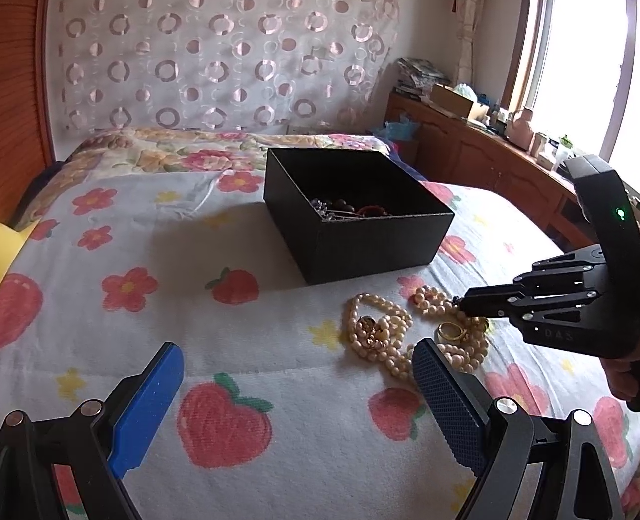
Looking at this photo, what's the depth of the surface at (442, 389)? Approximately 0.09 metres.
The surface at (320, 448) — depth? Maybe 0.13 metres.
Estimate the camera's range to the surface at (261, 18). Approximately 1.45 metres.
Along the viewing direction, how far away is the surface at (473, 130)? The camera is 1.45 metres from the surface at (473, 130).
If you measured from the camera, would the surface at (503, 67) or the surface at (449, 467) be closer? Closer: the surface at (449, 467)
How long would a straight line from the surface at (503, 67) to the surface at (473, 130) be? Straight line: 0.69 metres.
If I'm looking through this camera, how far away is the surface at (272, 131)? Somewhere near 2.00 metres.
